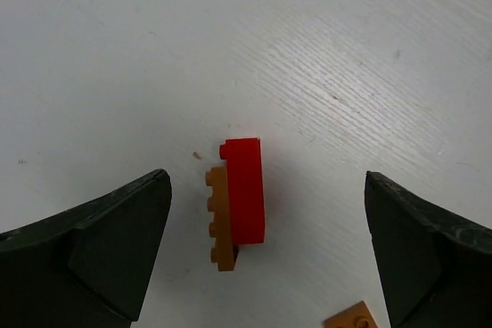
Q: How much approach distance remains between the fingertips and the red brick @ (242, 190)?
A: Approximately 2.7 cm.
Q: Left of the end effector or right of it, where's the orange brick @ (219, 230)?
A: Left, judging by the image.
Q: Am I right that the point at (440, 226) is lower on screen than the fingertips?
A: Yes.
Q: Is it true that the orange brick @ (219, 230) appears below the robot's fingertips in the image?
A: Yes.
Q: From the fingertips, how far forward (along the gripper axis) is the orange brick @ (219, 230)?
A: I'd say 0.8 cm.
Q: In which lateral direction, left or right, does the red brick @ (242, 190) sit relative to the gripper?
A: Pretty sure it's left.
